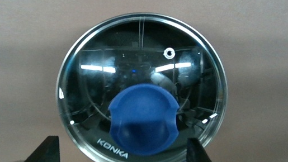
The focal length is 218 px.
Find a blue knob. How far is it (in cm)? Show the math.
Location: (144, 120)
Endpoints: (144, 83), (144, 156)
Size in the image = 156 - 83 = 73 px
True size ≈ 6.0 cm
Depth = focal length · true size / size in the image = 218 · 6.0 / 73 = 17.9 cm
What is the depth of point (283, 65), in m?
0.305
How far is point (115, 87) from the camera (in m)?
0.247
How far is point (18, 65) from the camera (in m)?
0.297
